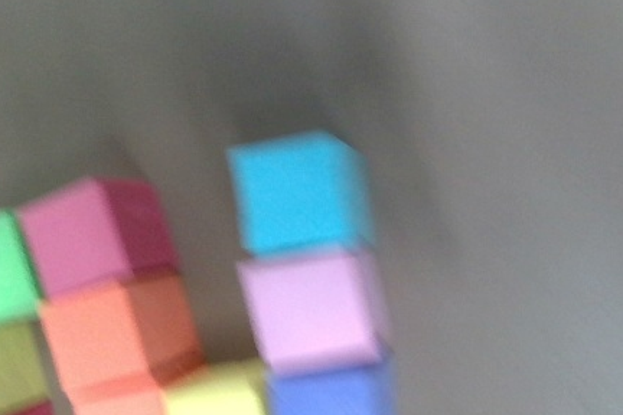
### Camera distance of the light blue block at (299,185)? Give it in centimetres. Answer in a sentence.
The range from the camera to the light blue block at (299,185) is 30.0 centimetres.

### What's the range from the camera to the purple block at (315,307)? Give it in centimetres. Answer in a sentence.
The z-distance from the camera to the purple block at (315,307) is 29.6 centimetres.

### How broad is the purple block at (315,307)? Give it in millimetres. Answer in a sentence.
Measured across, the purple block at (315,307) comes to 62 millimetres.

